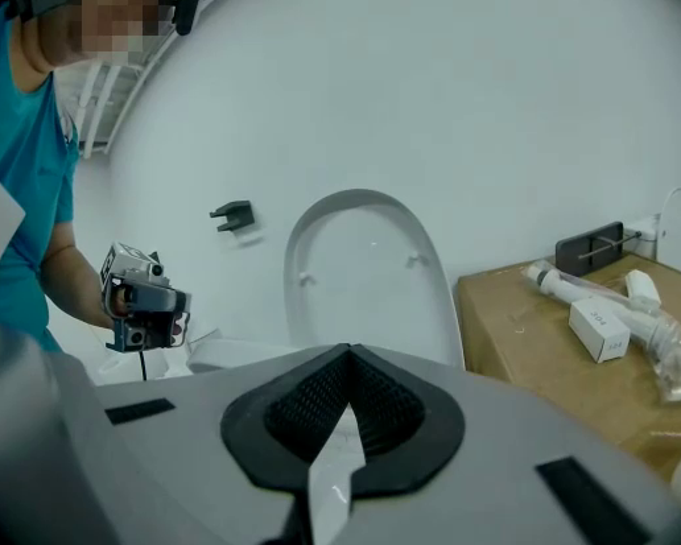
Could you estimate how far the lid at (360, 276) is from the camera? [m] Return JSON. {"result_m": 0.444}
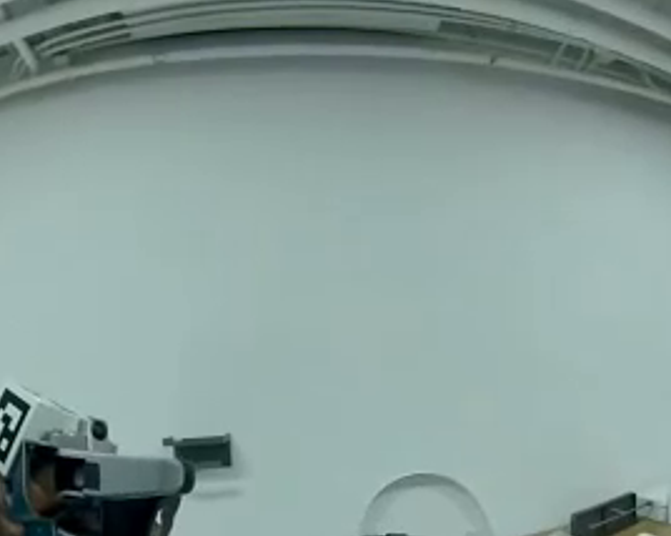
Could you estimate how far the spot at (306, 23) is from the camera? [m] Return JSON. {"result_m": 1.504}
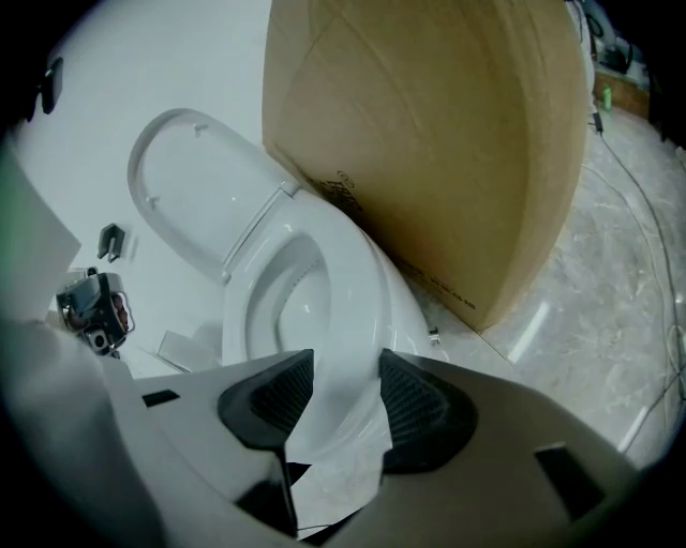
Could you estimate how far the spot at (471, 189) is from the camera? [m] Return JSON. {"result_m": 0.091}
